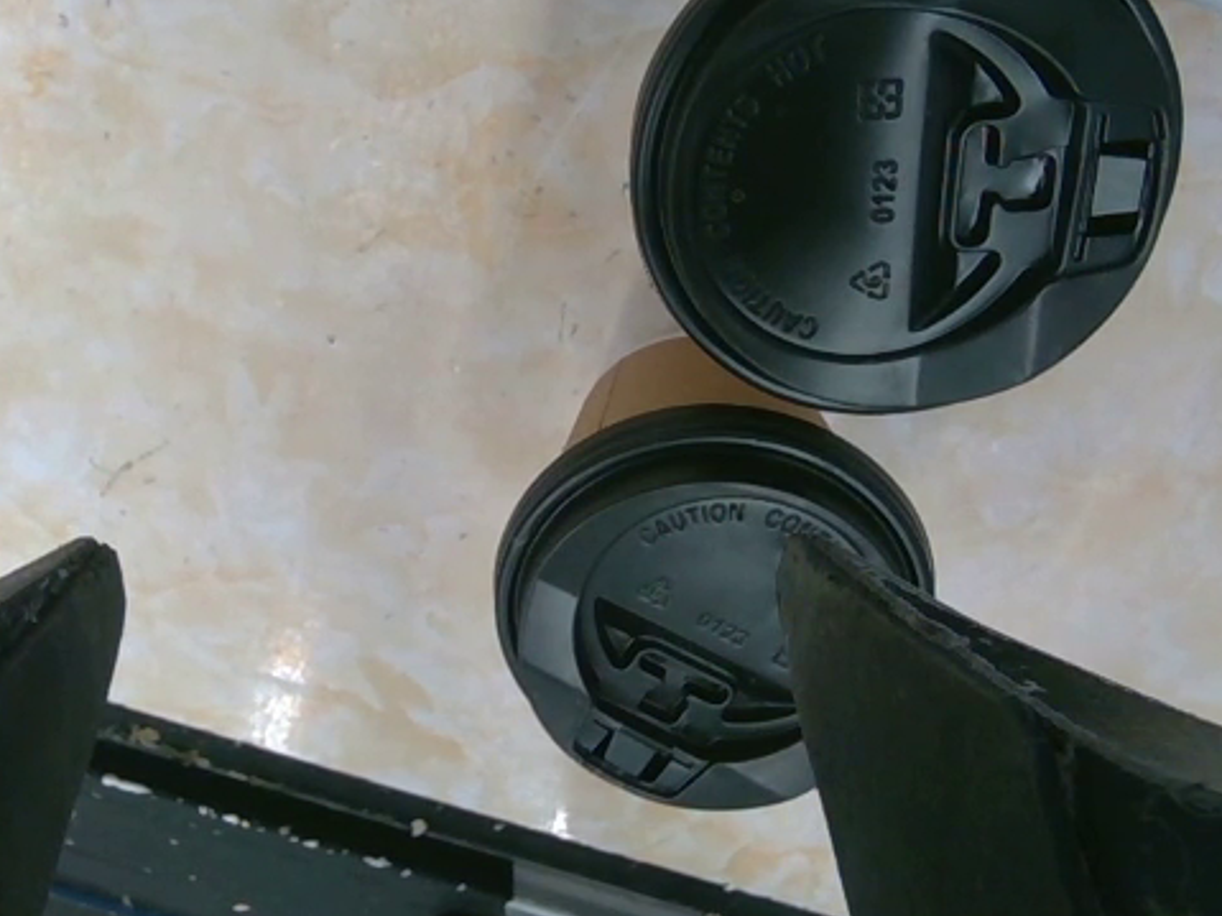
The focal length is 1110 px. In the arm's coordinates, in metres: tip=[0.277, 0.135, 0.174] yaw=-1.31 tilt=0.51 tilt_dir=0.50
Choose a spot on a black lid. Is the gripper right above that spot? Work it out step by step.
Black lid: pixel (909, 118)
Spot straight below the gripper: (535, 266)
Offset right in the image ~ 0.066 m
Offset up in the image ~ 0.053 m
Image right, in the arm's axes = (cos(yaw), sin(yaw)) = (cos(-1.31), sin(-1.31)) = (0.258, -0.966)
Image up, in the arm's axes = (-sin(yaw), cos(yaw)) = (0.966, 0.258)
Move = offset right * image right + offset up * image up = 0.066 * (0.258, -0.966) + 0.053 * (0.966, 0.258) = (0.068, -0.050) m
Target = tip + move = (0.277, 0.135) + (0.068, -0.050) = (0.345, 0.085) m
Length of the move = sqrt(0.068**2 + (-0.050)**2) = 0.084 m
Lined up (within 0.02 m)? 0.084 >= 0.02, so no
